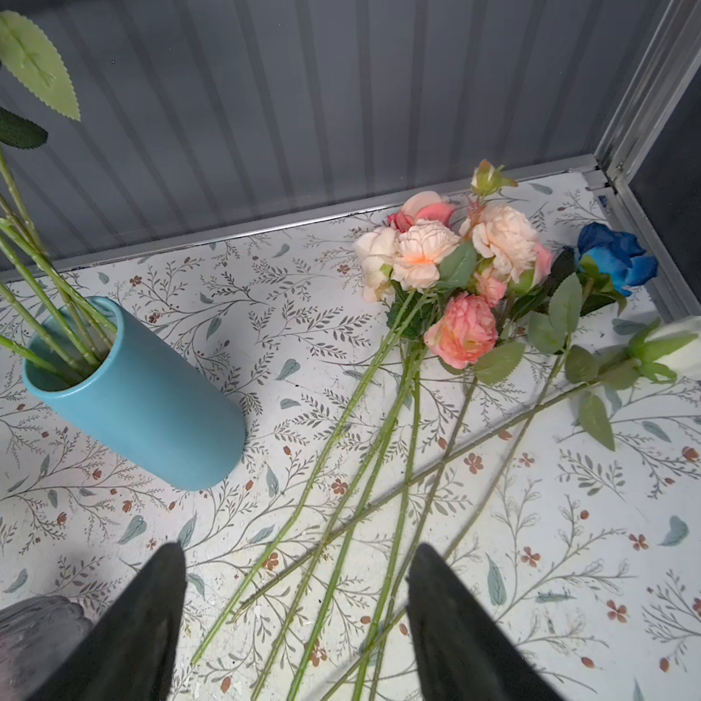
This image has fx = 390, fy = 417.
Robot, how far are your fingertips from the peach rose at column 462, row 337?
32.1cm
Robot, how far are your fingertips from the blue rose at column 614, row 249?
42.9cm
Robot, how far are your fingertips from the blue vase?
20.3cm
